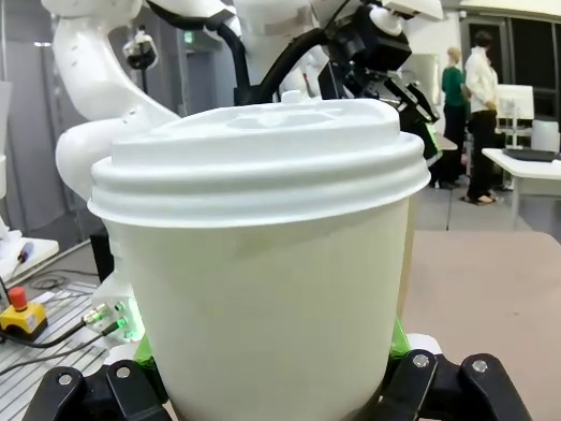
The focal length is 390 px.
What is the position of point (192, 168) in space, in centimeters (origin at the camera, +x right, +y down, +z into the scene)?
(-1.5, -0.7, 6.7)

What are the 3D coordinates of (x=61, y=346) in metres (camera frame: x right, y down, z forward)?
(-0.416, 0.263, 0.638)

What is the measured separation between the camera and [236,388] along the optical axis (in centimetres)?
8.0

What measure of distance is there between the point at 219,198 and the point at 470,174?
13.657ft

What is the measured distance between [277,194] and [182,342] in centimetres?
3.9

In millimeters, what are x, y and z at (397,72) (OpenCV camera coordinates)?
(140, -162, 431)

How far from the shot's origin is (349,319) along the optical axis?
0.08 metres

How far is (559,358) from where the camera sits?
0.33m

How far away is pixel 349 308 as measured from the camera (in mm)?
77

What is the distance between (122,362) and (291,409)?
1.94 inches

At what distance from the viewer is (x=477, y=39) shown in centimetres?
349.4

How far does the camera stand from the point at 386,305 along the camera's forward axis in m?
0.09

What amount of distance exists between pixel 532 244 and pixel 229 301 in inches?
28.72

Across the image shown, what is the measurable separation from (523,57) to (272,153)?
21.271 ft

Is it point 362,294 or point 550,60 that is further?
point 550,60

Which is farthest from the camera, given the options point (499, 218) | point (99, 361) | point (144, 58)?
point (499, 218)

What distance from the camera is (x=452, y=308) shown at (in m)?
0.47

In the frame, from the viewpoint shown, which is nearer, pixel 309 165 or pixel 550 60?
pixel 309 165

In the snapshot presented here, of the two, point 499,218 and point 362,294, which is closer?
point 362,294

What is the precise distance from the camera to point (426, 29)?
5369mm

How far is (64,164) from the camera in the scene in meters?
0.52

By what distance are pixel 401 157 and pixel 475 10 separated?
6.40 m

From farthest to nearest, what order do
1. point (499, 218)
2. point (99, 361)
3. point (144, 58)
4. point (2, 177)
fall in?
point (499, 218) > point (144, 58) > point (2, 177) > point (99, 361)
